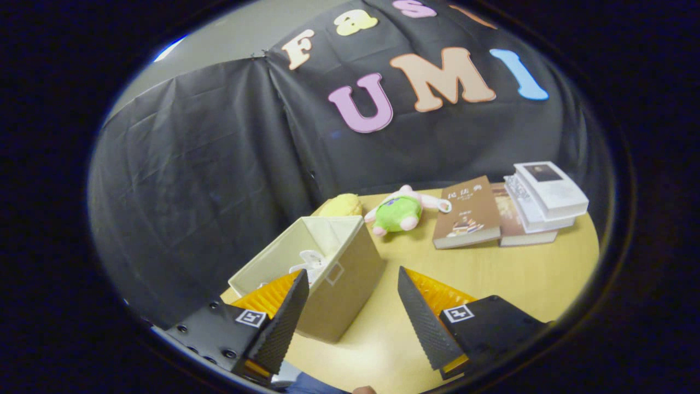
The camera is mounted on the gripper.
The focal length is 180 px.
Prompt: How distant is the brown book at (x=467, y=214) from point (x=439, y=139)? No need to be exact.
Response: 466 mm.

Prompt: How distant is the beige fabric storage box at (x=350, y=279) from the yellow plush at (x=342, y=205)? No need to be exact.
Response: 371 mm.

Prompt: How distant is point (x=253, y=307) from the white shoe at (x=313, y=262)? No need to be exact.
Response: 372 mm.

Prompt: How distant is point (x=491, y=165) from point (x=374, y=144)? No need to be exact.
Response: 581 mm.

